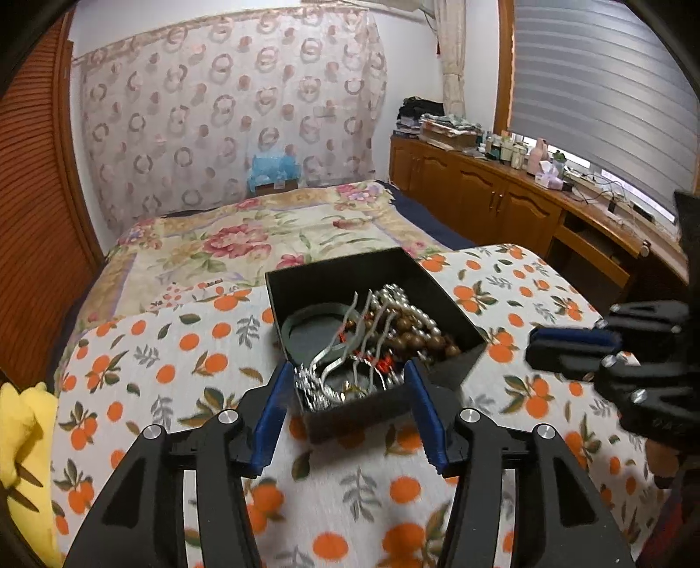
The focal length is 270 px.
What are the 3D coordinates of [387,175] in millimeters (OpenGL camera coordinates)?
(327, 1056, -2155)

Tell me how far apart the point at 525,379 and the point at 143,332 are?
0.384 m

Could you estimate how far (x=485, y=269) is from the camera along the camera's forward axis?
0.326 metres

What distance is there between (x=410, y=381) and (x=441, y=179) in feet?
5.948

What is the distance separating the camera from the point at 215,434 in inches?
2.56

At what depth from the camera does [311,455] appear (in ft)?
0.517

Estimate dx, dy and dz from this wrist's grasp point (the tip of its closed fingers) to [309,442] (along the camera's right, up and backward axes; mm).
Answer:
(-28, -66, -35)

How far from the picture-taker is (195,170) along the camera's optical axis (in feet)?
5.015

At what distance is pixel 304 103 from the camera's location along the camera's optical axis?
1548 millimetres

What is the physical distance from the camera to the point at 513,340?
0.237m

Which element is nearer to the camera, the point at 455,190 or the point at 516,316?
the point at 516,316

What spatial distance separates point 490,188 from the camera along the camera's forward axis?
4.139 ft

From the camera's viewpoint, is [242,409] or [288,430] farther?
[288,430]

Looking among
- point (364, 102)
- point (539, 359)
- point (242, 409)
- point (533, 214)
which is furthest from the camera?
point (364, 102)

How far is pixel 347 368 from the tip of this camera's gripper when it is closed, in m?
0.080

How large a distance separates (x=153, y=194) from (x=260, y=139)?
0.889 m

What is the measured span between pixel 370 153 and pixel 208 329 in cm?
209.7

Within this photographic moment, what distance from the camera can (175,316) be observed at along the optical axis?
0.793 feet

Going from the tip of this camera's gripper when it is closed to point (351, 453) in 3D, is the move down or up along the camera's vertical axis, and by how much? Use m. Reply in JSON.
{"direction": "down", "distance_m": 0.071}

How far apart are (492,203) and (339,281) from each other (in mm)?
1406

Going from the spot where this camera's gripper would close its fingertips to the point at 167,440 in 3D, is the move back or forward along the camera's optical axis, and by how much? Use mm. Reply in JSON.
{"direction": "back", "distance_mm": 70}

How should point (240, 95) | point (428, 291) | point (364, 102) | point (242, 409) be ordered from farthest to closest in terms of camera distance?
point (364, 102)
point (240, 95)
point (428, 291)
point (242, 409)

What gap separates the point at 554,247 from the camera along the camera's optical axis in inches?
40.04

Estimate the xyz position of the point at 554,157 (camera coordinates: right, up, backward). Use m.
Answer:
(1.171, 0.797, -1.042)

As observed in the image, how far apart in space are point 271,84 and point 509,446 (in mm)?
2093

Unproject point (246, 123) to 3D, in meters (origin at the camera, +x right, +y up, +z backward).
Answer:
(-0.725, 1.216, -1.496)

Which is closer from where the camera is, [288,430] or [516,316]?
[288,430]
